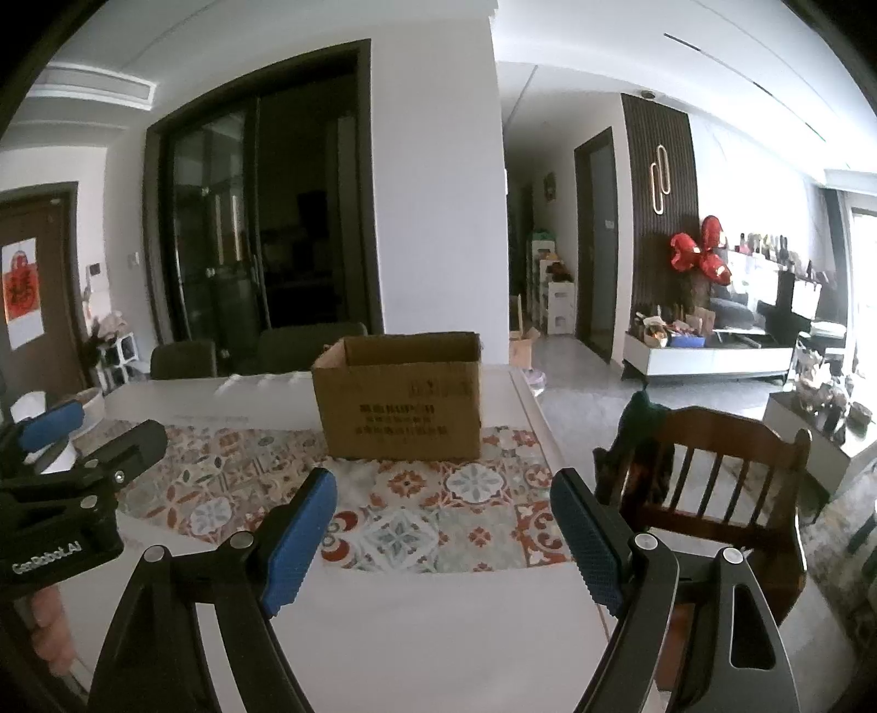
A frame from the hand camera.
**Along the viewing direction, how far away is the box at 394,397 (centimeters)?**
44.5 centimeters

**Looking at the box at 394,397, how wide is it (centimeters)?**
22.7 centimeters

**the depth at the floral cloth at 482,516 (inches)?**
14.9 inches

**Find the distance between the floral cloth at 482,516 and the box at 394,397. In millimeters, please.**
190 millimeters

